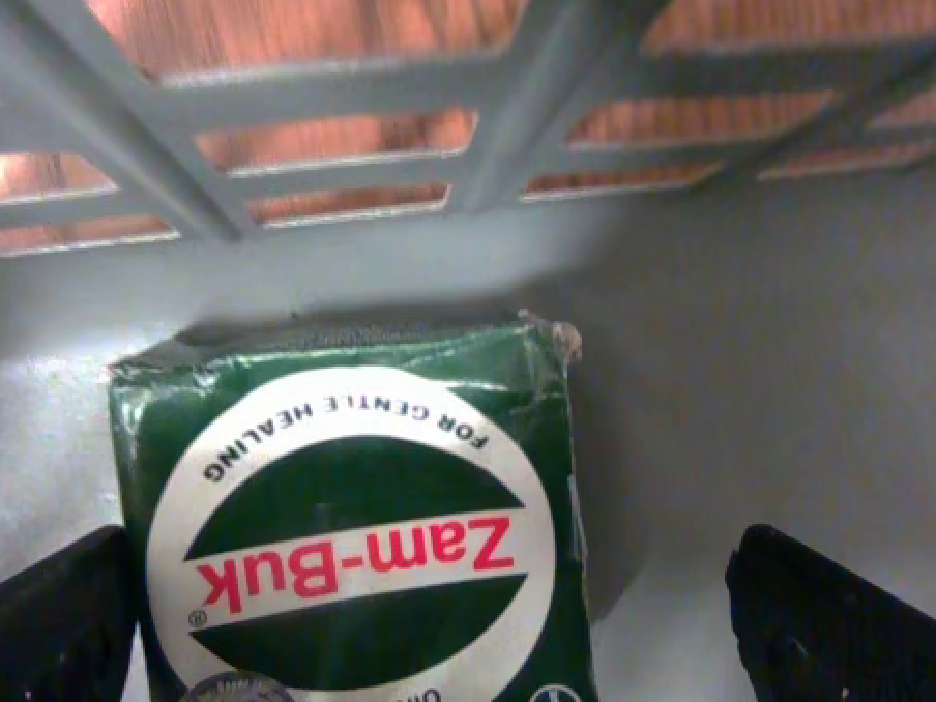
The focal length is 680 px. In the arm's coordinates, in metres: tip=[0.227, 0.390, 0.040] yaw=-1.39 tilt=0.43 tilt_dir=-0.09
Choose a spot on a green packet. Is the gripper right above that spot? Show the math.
Green packet: at (311, 498)
Going straight down, the gripper lands at: (422, 568)
Error right in the picture: about -0.015 m
Error up in the picture: about 0.012 m
Picture right, in the arm's axes = (cos(yaw), sin(yaw)) = (cos(-1.39), sin(-1.39)) = (0.180, -0.984)
Picture up, in the arm's axes = (-sin(yaw), cos(yaw)) = (0.984, 0.180)
Move = error right * picture right + error up * picture up = -0.015 * (0.180, -0.984) + 0.012 * (0.984, 0.180) = (0.009, 0.017) m
New position = tip + move = (0.227, 0.390) + (0.009, 0.017) = (0.236, 0.407) m
Distance to move = sqrt(0.009^2 + 0.017^2) = 0.019 m
Lined up (within 0.02 m)? 0.019 < 0.02, so yes
